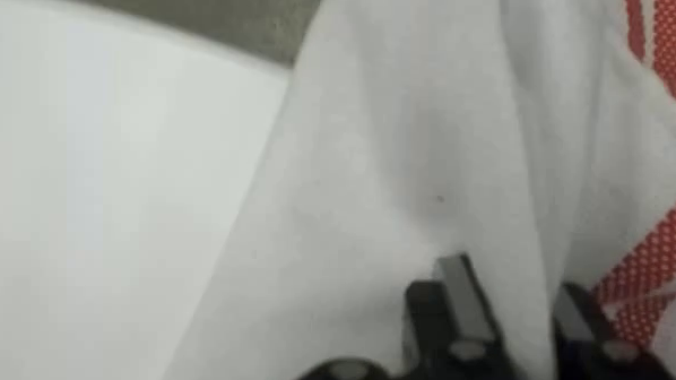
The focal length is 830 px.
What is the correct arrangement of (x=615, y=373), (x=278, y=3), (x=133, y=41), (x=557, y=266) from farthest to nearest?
(x=278, y=3) > (x=133, y=41) > (x=557, y=266) > (x=615, y=373)

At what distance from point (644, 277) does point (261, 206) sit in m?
0.08

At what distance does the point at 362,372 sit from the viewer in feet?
0.39

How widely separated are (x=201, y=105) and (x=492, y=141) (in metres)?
0.07

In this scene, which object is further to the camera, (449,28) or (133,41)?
(133,41)

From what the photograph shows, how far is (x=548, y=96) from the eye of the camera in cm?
15.9

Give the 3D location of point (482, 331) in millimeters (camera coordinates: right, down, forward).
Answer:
(24, 24, 137)

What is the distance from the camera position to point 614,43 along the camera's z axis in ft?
0.55

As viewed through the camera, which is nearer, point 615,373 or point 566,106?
point 615,373

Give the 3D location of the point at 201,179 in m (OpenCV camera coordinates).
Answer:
(-0.031, -0.002, 0.191)

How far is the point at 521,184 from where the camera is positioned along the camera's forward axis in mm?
148

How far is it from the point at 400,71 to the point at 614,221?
0.177 ft

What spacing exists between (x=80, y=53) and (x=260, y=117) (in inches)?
1.67

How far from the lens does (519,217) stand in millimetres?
148

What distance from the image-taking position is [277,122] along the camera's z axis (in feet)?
0.55

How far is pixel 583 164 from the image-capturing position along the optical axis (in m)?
0.16

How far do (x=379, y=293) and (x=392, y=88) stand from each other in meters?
0.04

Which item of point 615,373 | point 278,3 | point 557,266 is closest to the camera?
point 615,373

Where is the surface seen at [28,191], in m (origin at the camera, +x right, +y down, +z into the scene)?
(-0.072, 0.000, 0.194)

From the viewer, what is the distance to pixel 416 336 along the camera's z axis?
0.14m

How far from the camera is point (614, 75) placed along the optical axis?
0.17m

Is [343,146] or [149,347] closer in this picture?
[343,146]

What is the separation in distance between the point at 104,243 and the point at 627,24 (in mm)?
126
